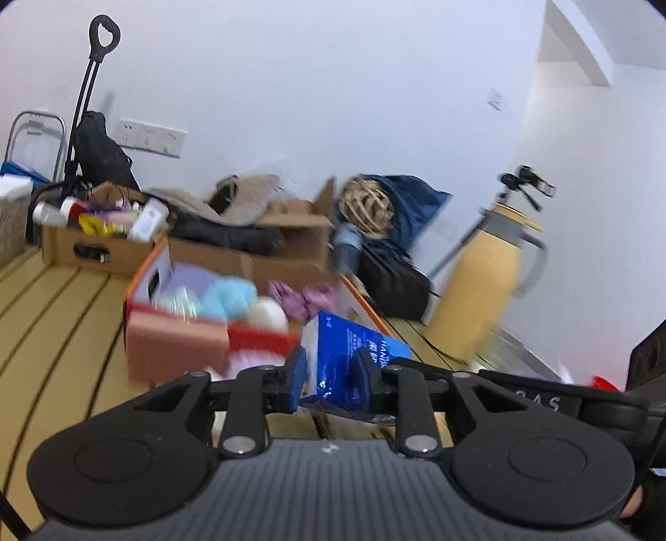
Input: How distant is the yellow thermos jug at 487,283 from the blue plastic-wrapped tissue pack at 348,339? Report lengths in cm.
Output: 44.2 cm
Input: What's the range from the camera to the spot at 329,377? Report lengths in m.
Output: 0.143 m
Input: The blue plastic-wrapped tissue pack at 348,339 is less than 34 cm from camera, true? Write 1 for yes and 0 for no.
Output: 1
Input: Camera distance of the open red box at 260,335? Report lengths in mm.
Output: 307 mm
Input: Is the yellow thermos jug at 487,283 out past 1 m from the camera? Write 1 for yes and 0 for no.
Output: 0
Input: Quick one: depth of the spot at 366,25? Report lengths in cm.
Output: 84.6 cm
